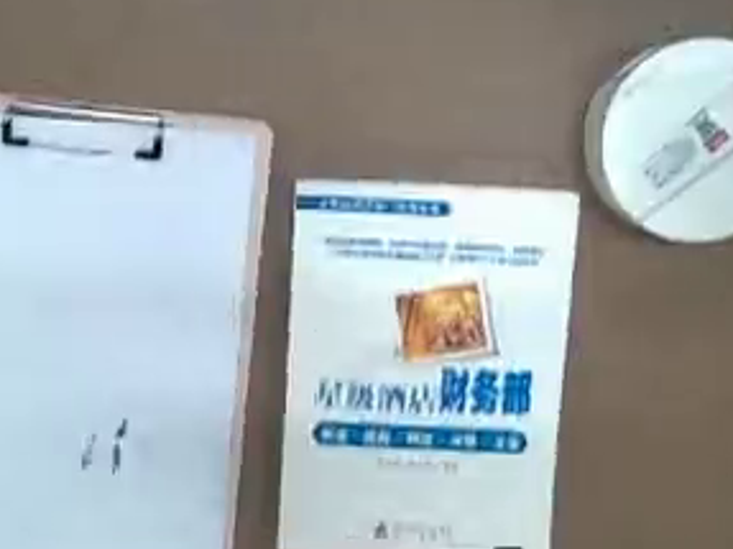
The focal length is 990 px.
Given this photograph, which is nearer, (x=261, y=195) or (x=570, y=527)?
(x=261, y=195)

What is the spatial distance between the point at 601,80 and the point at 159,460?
0.358m

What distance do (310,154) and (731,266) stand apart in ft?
0.890

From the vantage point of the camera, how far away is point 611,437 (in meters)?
0.647

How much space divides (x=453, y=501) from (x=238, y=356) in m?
0.164

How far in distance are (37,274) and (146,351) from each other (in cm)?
8.2

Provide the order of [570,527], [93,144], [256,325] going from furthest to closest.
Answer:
[570,527] > [256,325] > [93,144]

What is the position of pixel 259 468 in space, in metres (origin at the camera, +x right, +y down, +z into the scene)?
(-0.069, 0.124, 0.629)

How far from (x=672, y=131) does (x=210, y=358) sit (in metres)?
0.303

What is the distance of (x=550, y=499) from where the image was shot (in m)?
0.637

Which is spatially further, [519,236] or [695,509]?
[695,509]

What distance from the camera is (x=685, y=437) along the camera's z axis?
652mm

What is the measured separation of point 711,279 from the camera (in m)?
0.633

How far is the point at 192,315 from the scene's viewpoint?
0.601 meters

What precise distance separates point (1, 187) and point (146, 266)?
9.9 cm

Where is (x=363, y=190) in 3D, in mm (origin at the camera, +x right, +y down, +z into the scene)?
(-2, -50, 587)

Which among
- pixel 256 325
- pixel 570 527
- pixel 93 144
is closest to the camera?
pixel 93 144

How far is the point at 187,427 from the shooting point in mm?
615

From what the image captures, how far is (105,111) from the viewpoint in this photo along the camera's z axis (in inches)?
22.77

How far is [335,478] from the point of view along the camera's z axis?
2.052 feet

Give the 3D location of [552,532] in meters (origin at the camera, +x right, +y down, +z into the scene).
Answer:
(0.120, 0.168, 0.656)

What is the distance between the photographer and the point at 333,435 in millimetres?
619

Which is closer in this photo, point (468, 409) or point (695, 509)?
point (468, 409)
